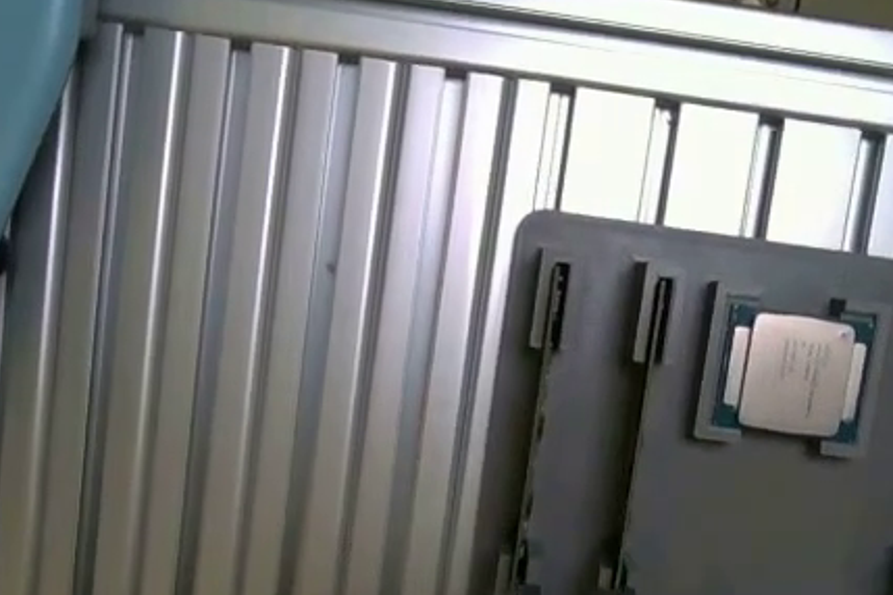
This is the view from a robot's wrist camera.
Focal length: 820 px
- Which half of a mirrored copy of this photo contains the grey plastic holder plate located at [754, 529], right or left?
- left
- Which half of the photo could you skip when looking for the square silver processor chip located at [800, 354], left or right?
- left
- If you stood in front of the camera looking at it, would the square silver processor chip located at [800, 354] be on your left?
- yes
